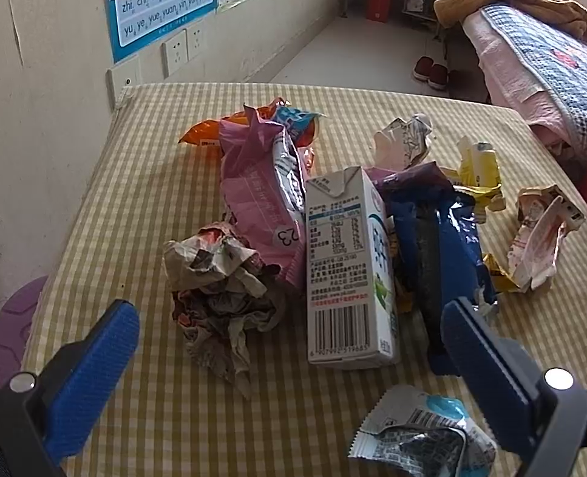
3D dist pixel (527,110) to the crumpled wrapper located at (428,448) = 21.9 in
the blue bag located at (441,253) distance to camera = 8.2 in
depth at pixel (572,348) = 9.1 in
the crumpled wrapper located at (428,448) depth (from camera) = 6.4 in
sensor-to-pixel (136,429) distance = 7.1 in
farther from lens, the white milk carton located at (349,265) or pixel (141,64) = pixel (141,64)
